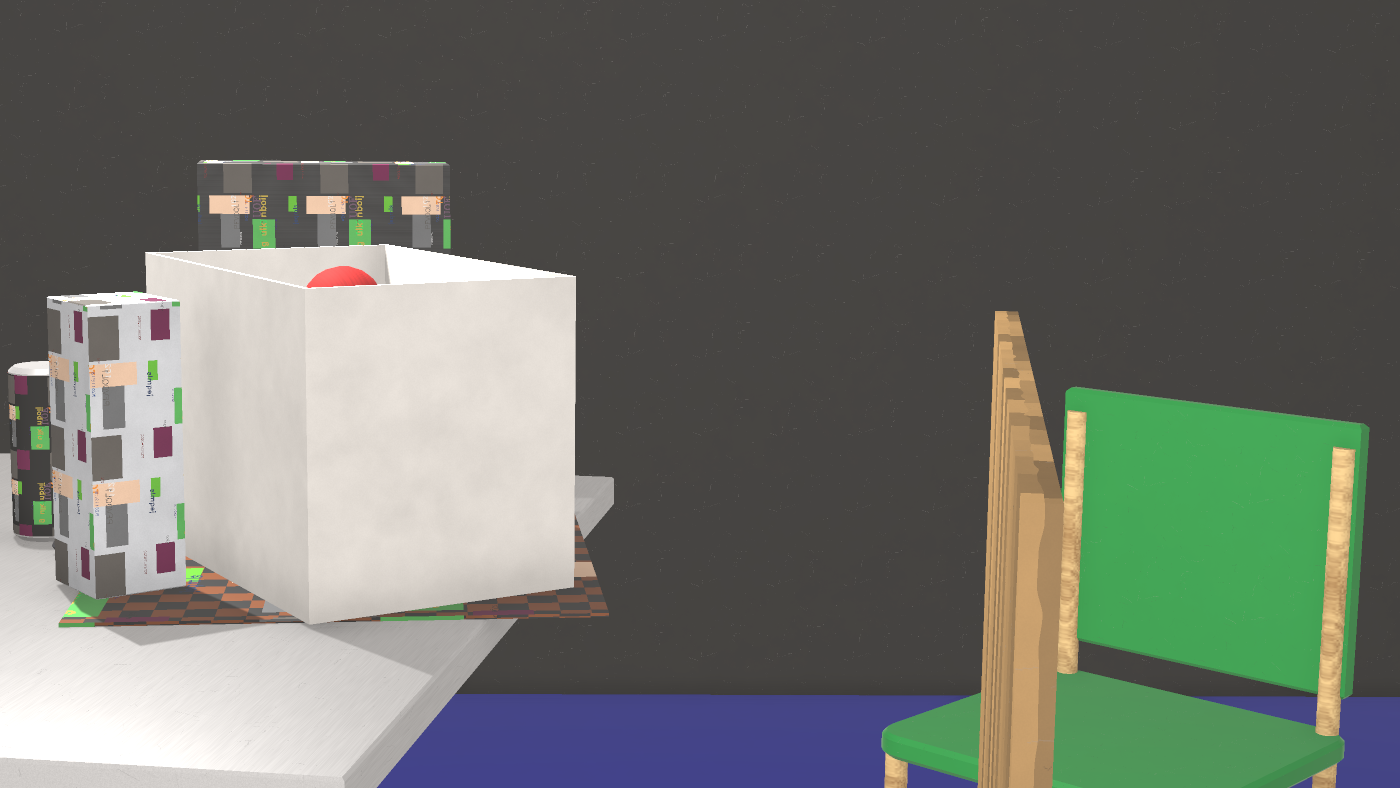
The box seen at 117,442 and the surface at 1309,429 are 5.3 feet apart.
The surface at 571,487 and the surface at 1369,683 are 10.7 feet apart.
The surface at 446,758 and the surface at 183,257 are 7.9 feet apart.
The surface at 582,501 and the surface at 335,508 are 1.5 feet apart.
The surface at 582,501 is at a depth of 5.8 feet.
Looking through the camera, the box seen at 117,442 is about 4.6 feet away.
